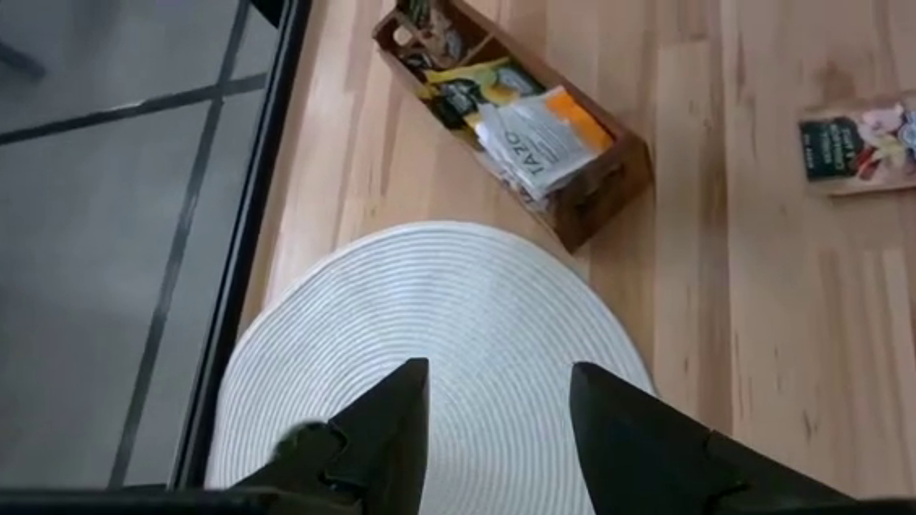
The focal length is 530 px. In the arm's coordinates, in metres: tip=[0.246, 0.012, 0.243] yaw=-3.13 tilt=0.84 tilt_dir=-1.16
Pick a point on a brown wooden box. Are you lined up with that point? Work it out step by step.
Brown wooden box: at (611, 181)
Spot straight below the gripper: (638, 477)
Offset right in the image ≈ 0.010 m (as if seen from straight overhead; perspective puts the point's pixel left of the landing spot)
Offset up in the image ≈ 0.177 m
Image right, in the arm's axes = (cos(yaw), sin(yaw)) = (cos(-3.13), sin(-3.13)) = (-1.000, -0.012)
Image up, in the arm's axes = (-sin(yaw), cos(yaw)) = (0.012, -1.000)
Move = offset right * image right + offset up * image up = 0.010 * (-1.000, -0.012) + 0.177 * (0.012, -1.000) = (-0.008, -0.177) m
Target = tip + move = (0.246, 0.012) + (-0.008, -0.177) = (0.238, -0.165) m
Distance to move = sqrt((-0.008)^2 + (-0.177)^2) = 0.177 m
Lined up (within 0.02 m)? 0.177 >= 0.02, so no
